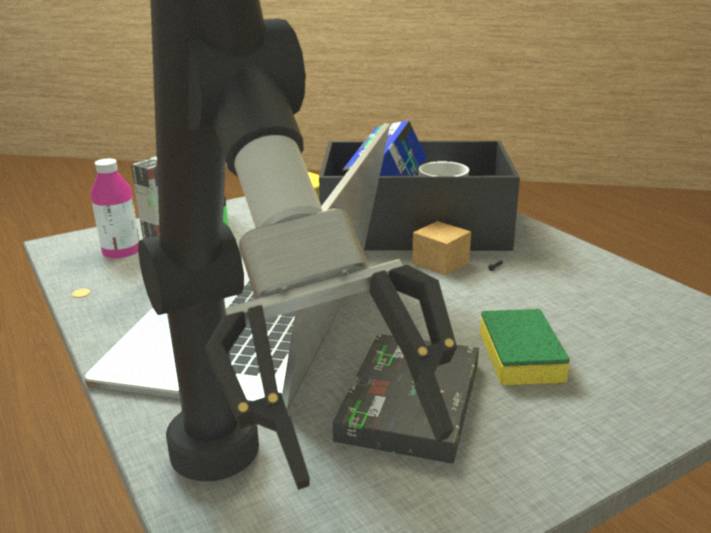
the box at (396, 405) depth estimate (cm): 69.9
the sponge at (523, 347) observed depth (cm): 77.9
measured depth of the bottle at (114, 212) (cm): 105.4
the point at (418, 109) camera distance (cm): 362.6
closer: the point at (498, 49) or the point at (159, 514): point at (159, 514)
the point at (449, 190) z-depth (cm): 104.9
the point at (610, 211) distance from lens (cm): 326.3
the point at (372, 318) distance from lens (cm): 90.5
